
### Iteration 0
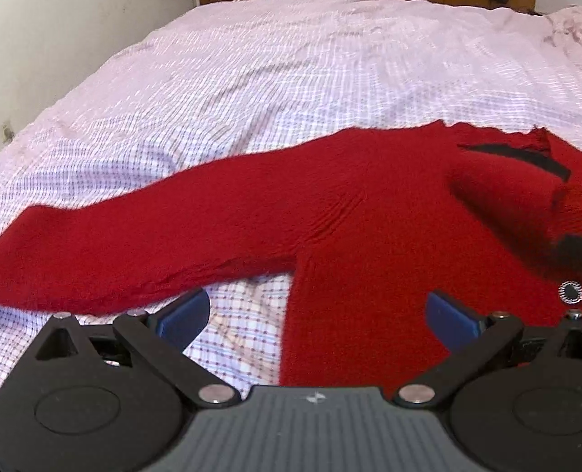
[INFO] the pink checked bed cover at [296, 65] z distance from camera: 0.511 m
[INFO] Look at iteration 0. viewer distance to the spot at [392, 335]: 0.195 m
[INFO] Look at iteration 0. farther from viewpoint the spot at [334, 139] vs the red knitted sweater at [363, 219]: the spot at [334, 139]

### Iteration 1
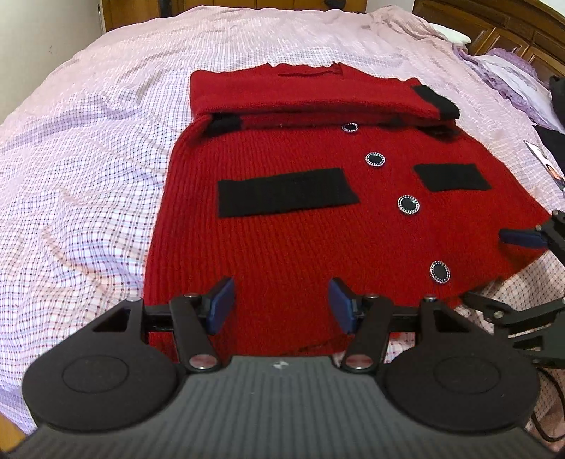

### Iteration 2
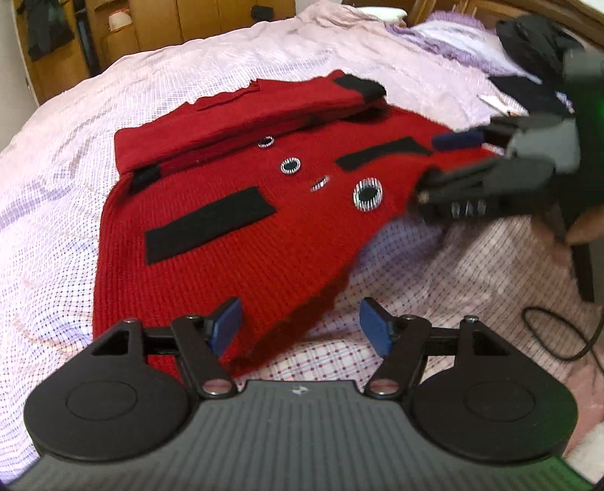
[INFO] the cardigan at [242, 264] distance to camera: 0.206 m
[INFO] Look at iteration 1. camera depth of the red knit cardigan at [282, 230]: 0.202 m
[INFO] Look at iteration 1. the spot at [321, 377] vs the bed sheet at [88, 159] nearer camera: the spot at [321, 377]
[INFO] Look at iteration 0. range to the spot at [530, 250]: 0.212 m
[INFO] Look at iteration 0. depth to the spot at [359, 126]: 0.365 m
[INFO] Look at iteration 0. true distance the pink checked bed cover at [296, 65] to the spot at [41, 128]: 0.470 m
